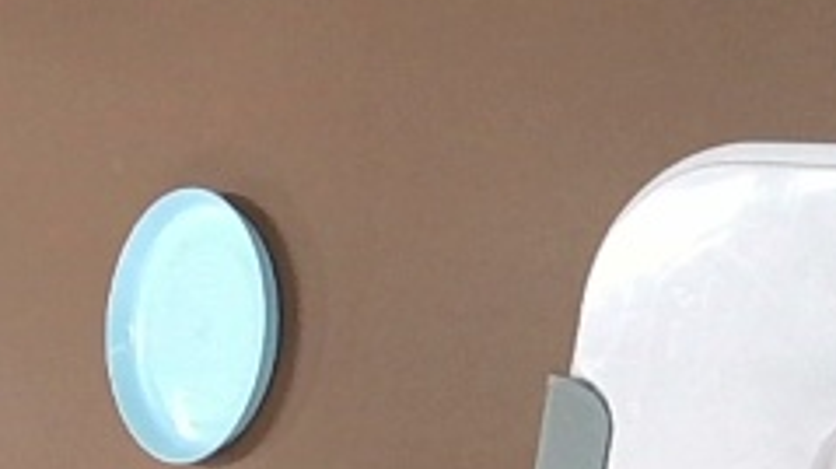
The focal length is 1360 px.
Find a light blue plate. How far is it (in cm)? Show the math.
Position in the image: (190, 337)
Edges: (192, 190), (192, 460)
Size in pixels = 460 − 190 = 270 px
Physical size ≈ 18.2 cm
Distance = focal length × physical size ÷ size in pixels = 1360 × 18.2 ÷ 270 = 91.7 cm
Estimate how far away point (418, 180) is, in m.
0.77
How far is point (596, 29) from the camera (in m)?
0.67
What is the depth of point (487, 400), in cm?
72.4
